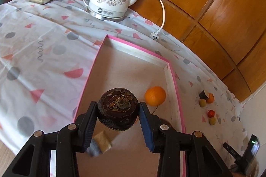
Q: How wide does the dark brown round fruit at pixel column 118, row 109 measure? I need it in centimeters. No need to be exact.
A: 4 cm
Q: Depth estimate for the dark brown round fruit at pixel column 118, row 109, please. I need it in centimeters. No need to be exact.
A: 10 cm
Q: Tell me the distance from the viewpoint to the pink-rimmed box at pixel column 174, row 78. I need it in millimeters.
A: 260 mm
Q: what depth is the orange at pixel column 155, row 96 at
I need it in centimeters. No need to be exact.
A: 20 cm
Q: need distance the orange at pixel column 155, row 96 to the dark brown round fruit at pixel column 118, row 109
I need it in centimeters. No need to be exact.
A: 11 cm
